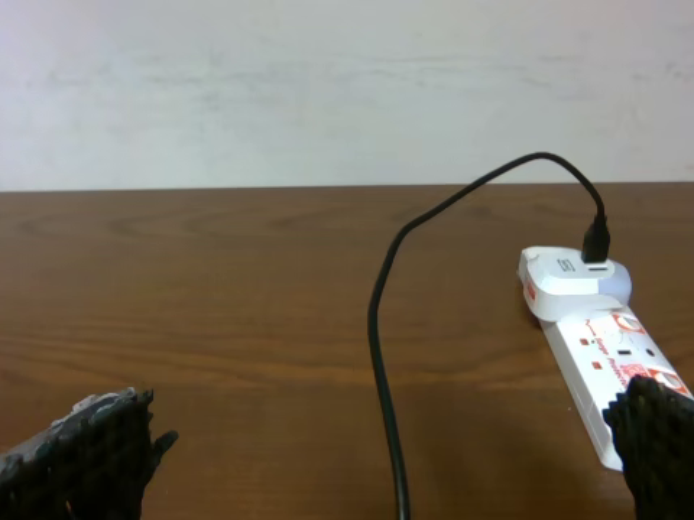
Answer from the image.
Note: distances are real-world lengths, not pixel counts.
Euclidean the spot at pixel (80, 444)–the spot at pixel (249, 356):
0.284 m
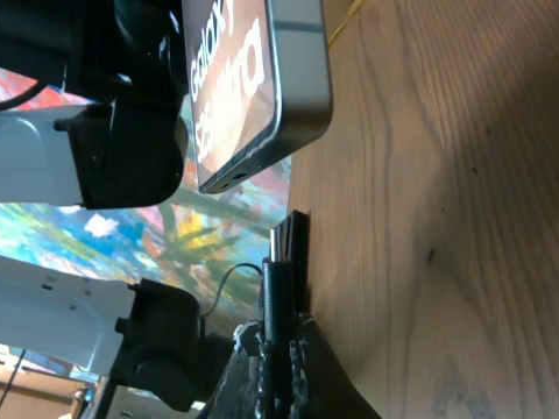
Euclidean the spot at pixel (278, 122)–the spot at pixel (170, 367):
0.308 m
